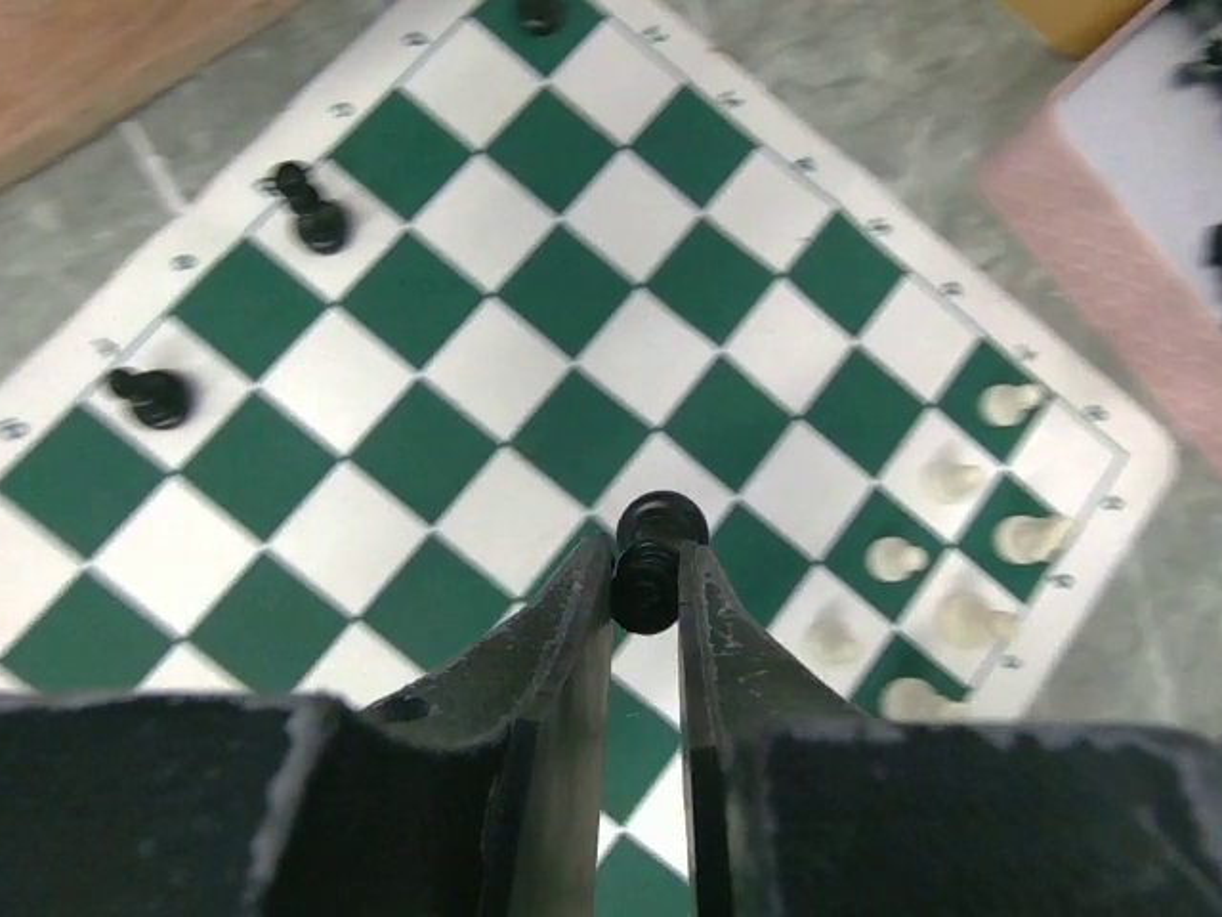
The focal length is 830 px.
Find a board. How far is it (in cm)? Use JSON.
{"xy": [634, 304], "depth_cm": 29.4}
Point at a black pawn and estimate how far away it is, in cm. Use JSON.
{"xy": [155, 390], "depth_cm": 24.8}
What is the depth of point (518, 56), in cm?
29.8
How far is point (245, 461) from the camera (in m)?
0.265
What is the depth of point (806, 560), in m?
0.293
